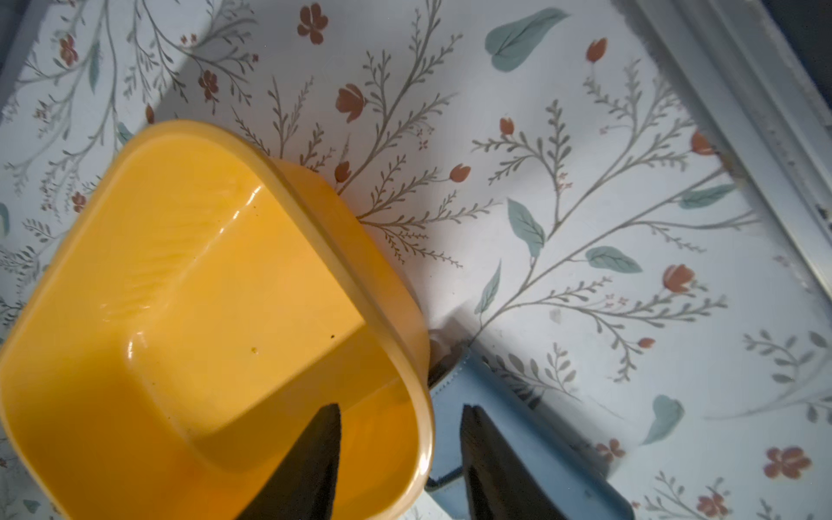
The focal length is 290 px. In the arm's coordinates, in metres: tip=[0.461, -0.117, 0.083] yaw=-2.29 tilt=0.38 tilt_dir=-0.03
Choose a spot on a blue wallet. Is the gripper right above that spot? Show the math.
Blue wallet: at (576, 488)
Where the gripper would land: (411, 404)
Offset right in the image ≈ 0.072 m
Offset up in the image ≈ -0.061 m
Image right, in the arm's axes = (cos(yaw), sin(yaw)) = (cos(-2.29), sin(-2.29)) = (-0.659, -0.752)
Image up, in the arm's axes = (-sin(yaw), cos(yaw)) = (0.752, -0.659)
Move = offset right * image right + offset up * image up = 0.072 * (-0.659, -0.752) + (-0.061) * (0.752, -0.659) = (-0.093, -0.014) m
Target = tip + move = (0.461, -0.117) + (-0.093, -0.014) = (0.368, -0.131) m
Distance to move = sqrt((-0.093)^2 + (-0.014)^2) = 0.094 m
Lined up (within 0.02 m)? 0.094 >= 0.02, so no
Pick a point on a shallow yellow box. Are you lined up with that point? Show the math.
Shallow yellow box: at (221, 309)
Where the gripper would land: (411, 404)
Offset right in the image ≈ -0.148 m
Offset up in the image ≈ -0.003 m
Image right, in the arm's axes = (cos(yaw), sin(yaw)) = (cos(-2.29), sin(-2.29)) = (-0.659, -0.752)
Image up, in the arm's axes = (-sin(yaw), cos(yaw)) = (0.752, -0.659)
Move = offset right * image right + offset up * image up = -0.148 * (-0.659, -0.752) + (-0.003) * (0.752, -0.659) = (0.095, 0.113) m
Target = tip + move = (0.461, -0.117) + (0.095, 0.113) = (0.556, -0.004) m
Distance to move = sqrt(0.095^2 + 0.113^2) = 0.148 m
Lined up (within 0.02 m)? 0.148 >= 0.02, so no
